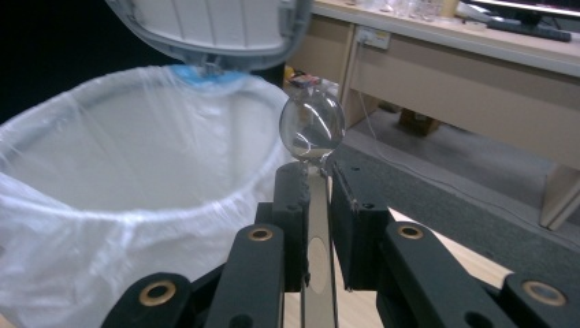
1. Which one's nearer, the point at (326, 283) or the point at (505, 263)?
A: the point at (326, 283) B: the point at (505, 263)
A
2. How far into the scene is the point at (476, 56), counting from the camera?
A: 1.27 m B: 0.63 m C: 0.31 m
A
3. Quick sanity check: the point at (426, 58) more than 0.72 m out from the camera?
A: No B: Yes
B
4. From where this photo was taken, how far away is the point at (517, 15)?
A: 1.41 m B: 3.50 m C: 5.51 m D: 2.22 m
A
5. Say how far the point at (517, 15) is from the point at (32, 166).
A: 2.71 m B: 1.32 m C: 1.89 m
C
6. Estimate the true distance between the point at (178, 252) and the point at (505, 263).
A: 0.73 m B: 0.35 m C: 0.17 m D: 1.49 m
D
7. How far is the point at (178, 252) from where the picture was taken?
A: 0.02 m B: 0.04 m C: 0.15 m D: 0.07 m
C
